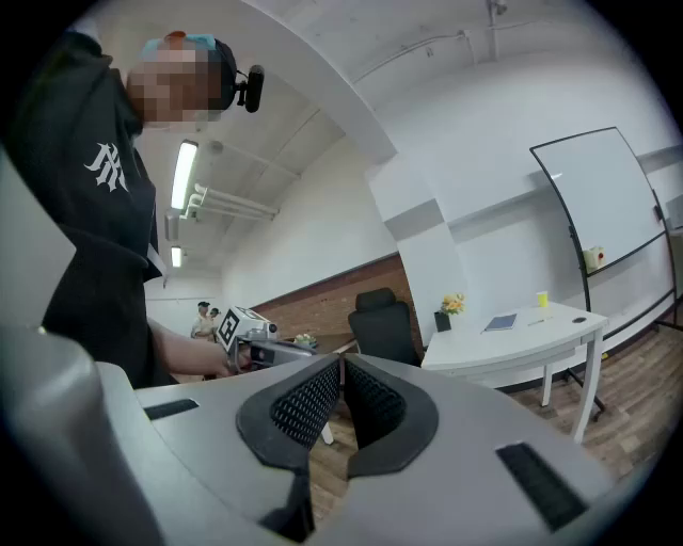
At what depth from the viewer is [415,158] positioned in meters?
1.122

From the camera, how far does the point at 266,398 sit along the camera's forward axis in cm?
5.3

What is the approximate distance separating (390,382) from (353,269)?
4.953 feet

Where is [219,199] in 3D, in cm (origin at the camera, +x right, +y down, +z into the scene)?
(-165.2, -98.8, 173.0)

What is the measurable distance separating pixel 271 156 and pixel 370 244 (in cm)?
170.1

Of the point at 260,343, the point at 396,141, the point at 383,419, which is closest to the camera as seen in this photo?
the point at 383,419

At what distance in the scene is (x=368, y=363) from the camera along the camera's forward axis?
0.308ft

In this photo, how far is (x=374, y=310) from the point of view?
50.73 inches

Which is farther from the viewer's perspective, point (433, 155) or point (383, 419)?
point (433, 155)

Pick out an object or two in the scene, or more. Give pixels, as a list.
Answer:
- desk (534,338)

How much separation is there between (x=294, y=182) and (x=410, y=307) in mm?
2251

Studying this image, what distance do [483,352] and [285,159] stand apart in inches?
101.49

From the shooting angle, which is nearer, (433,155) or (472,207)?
(472,207)

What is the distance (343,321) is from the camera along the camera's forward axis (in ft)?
5.779

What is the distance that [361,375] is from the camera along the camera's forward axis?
88 mm

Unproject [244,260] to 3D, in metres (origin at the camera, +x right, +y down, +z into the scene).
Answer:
(-2.020, -0.263, 3.018)

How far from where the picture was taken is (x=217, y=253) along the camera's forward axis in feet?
11.095

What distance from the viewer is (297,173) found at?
2.045 meters
